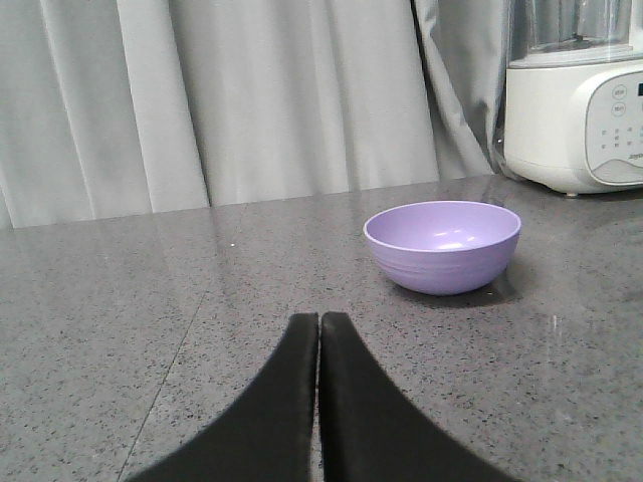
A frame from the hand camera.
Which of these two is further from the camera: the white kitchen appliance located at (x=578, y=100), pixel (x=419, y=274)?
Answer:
The white kitchen appliance located at (x=578, y=100) is further.
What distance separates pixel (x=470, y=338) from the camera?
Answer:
The camera is 35.2 centimeters from pixel (x=470, y=338).
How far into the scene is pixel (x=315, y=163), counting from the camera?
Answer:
81.5 centimeters from the camera.
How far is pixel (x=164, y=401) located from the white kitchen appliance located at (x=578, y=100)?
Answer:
It comes to 53.7 centimeters.
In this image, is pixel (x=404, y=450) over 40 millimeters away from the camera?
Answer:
yes
